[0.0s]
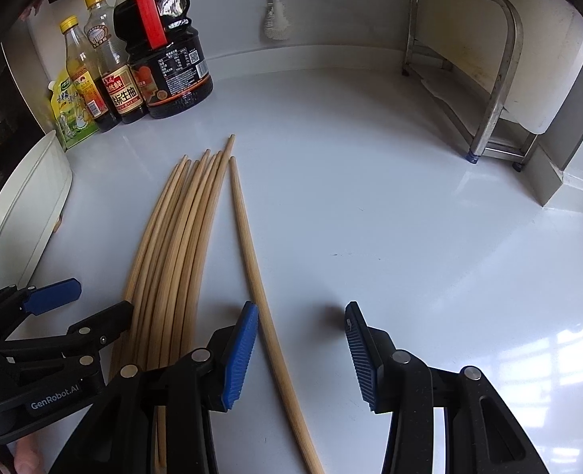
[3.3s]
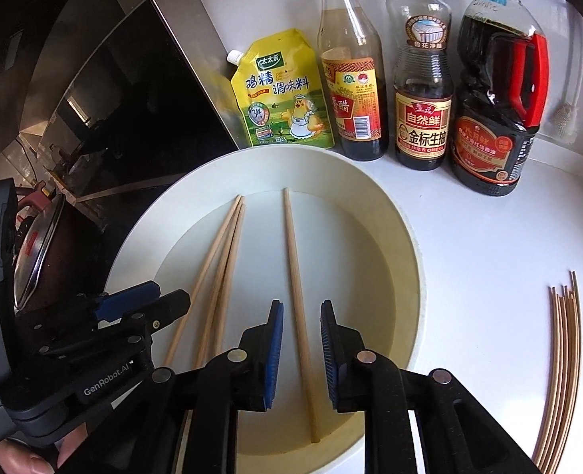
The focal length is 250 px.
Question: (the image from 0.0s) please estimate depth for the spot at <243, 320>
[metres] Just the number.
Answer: 0.101

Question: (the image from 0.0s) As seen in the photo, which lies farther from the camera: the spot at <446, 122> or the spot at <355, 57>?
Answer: spot at <355, 57>

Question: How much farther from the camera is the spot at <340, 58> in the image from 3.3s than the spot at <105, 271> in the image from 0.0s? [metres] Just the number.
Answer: 0.032

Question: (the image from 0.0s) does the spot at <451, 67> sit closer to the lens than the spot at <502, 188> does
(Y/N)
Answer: N

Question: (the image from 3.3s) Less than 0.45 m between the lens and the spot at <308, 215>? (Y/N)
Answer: Y

